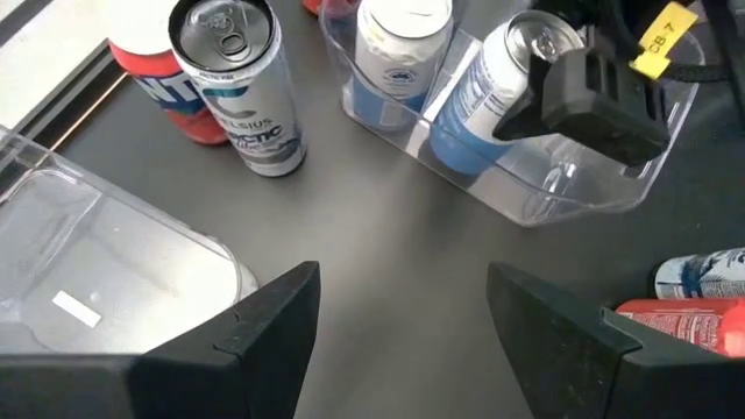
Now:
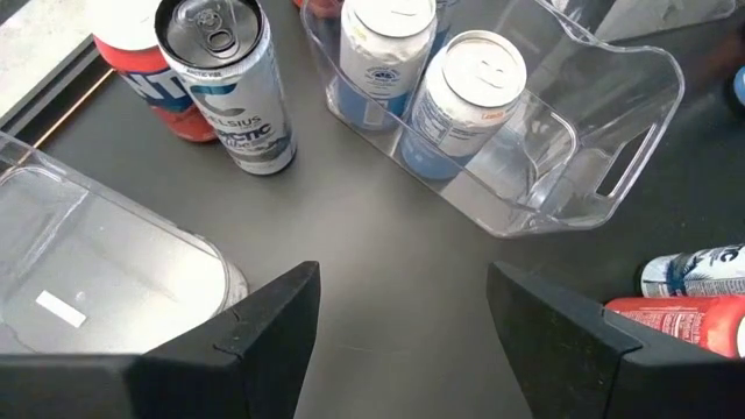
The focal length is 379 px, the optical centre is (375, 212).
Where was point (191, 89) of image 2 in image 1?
[203, 91]
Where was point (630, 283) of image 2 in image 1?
[644, 284]
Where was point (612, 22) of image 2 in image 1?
hidden
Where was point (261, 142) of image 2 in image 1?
[272, 144]
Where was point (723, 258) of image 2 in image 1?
[740, 260]
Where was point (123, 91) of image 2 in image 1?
[137, 94]
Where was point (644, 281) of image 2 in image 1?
[658, 282]
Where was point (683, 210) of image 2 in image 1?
[699, 210]
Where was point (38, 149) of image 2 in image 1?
[55, 152]
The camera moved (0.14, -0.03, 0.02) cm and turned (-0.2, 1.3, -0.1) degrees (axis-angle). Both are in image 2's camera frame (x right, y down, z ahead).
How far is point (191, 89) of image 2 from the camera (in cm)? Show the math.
In image 1: (203, 91)
Lens distortion: small
With the camera's turn undone = (203, 91) rotated by (0.2, -1.3, 0.1) degrees = (193, 88)
Disparity in x = 193 - 191 = 2 px, too small to triangulate
Depth: about 20.5 cm
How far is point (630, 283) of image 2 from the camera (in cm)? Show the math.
In image 1: (644, 284)
Lens distortion: small
With the camera's turn undone = (644, 284) rotated by (0.2, -1.3, 0.1) degrees = (631, 282)
Disparity in x = 631 - 630 = 1 px, too small to triangulate
Depth: about 35.0 cm
